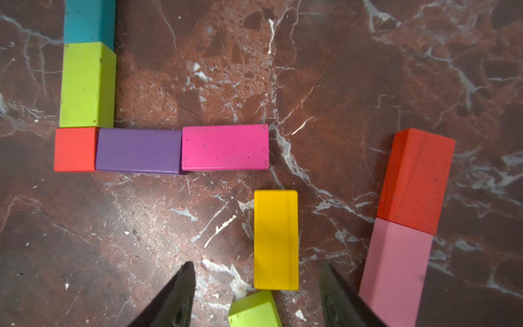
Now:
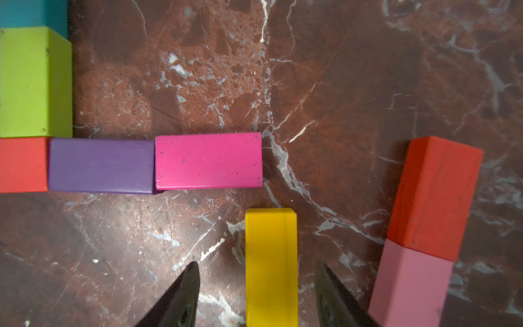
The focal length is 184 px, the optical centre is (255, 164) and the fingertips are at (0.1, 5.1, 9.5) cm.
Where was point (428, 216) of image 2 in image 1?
[409, 195]
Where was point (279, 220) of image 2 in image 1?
[282, 199]
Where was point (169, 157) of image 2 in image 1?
[192, 143]
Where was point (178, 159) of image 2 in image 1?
[200, 145]
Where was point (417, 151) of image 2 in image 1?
[400, 141]
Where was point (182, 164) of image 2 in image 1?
[203, 149]
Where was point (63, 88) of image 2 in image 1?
[109, 90]
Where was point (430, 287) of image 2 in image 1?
[413, 256]
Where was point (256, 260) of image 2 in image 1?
[262, 233]
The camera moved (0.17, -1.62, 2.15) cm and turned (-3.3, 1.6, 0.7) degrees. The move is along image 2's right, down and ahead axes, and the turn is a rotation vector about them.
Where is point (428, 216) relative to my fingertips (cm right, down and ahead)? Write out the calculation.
Match in image 1: (409, 195)
Lens distortion: small
With the camera's turn undone = (409, 195) rotated by (3.3, -1.6, -0.7) degrees = (400, 182)
Disparity in y = 182 − 216 = -34 px
Pixels from centre = 182 − 164 = 18 px
Depth = (focal length × move down − pixels from centre × move ahead) ÷ disparity = (184 × (-1.62) − 18 × 2.15) ÷ (-34) = (-298.08 − 38.7) ÷ (-34) = -336.78 ÷ (-34) = 9.9 cm
Right of the camera ≈ 9.4 cm
Down from the camera ≈ 2.6 cm
From the fingertips = (right, down, depth) − fingertips = (9.4, 2.6, 9.9) − (0.1, 5.1, 9.5) = (9.3, -2.5, 0.4) cm
Would closing now pinch that exact spot? no
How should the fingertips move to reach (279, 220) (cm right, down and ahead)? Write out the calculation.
Match in image 1: (282, 199)
Lens distortion: small
With the camera's turn undone = (282, 199) rotated by (3.3, -1.6, -0.7) degrees = (277, 188)
Disparity in y = 188 − 220 = -32 px
Pixels from centre = 188 − 164 = 24 px
Depth = (focal length × move down − pixels from centre × move ahead) ÷ disparity = (184 × (-1.62) − 24 × 2.15) ÷ (-32) = (-298.08 − 51.6) ÷ (-32) = -349.68 ÷ (-32) = 10.9 cm
Right of the camera ≈ 1.4 cm
Down from the camera ≈ 3.1 cm
From the fingertips = (right, down, depth) − fingertips = (1.4, 3.1, 10.9) − (0.1, 5.1, 9.5) = (1.3, -2.0, 1.4) cm
Would closing now pinch that exact spot? no
